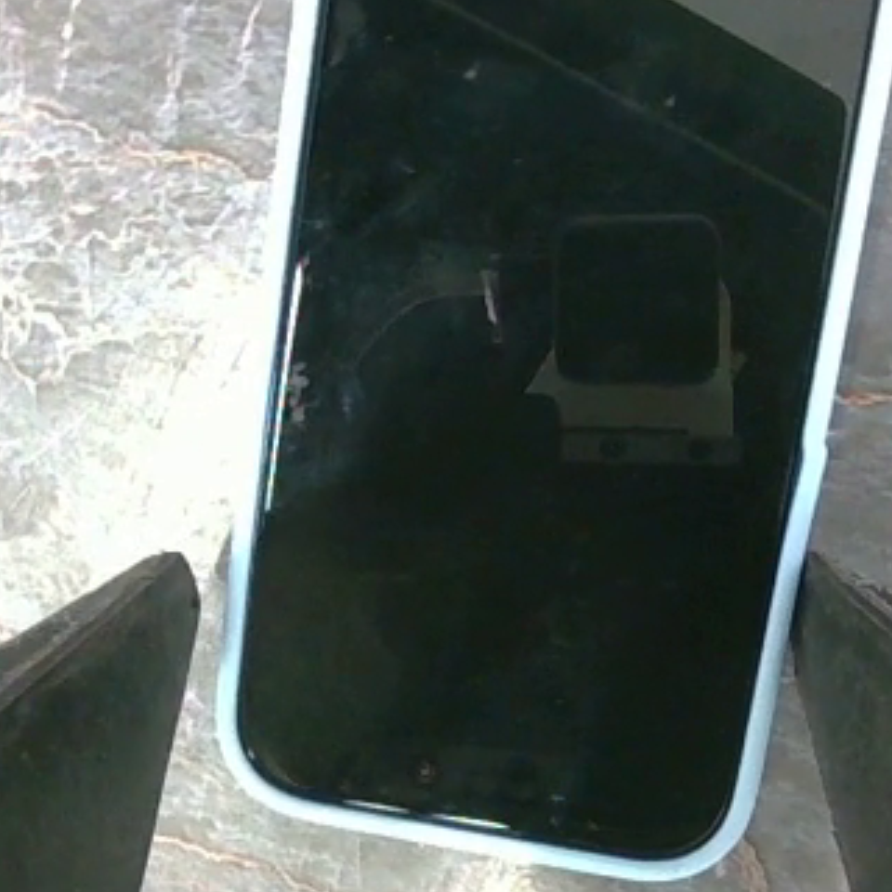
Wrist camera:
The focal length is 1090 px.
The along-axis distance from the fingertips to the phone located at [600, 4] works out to 51 mm.
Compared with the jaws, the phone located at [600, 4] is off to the right.
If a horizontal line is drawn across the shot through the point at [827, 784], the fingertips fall above it.
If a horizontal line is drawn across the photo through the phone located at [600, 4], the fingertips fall below it.
